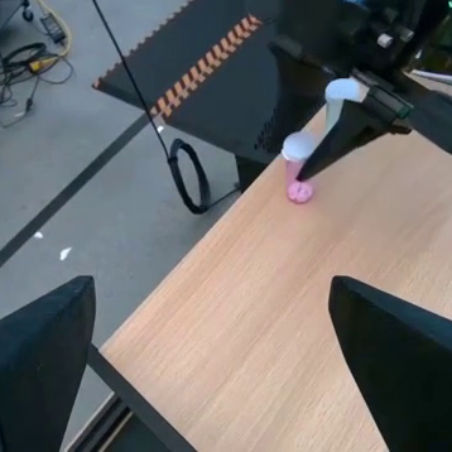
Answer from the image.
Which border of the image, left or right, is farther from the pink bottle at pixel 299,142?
left

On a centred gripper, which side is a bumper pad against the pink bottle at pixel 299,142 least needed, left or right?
left

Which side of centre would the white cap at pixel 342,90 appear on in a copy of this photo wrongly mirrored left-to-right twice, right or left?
right

